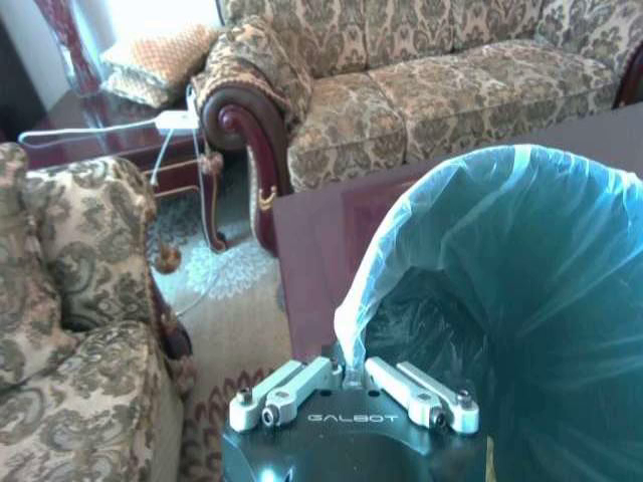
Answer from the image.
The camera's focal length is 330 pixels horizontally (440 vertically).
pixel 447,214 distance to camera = 0.23 metres
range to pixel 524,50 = 1.76 metres
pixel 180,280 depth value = 1.52 metres
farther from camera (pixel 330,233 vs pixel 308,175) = Pixel 308,175
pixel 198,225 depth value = 1.71 metres
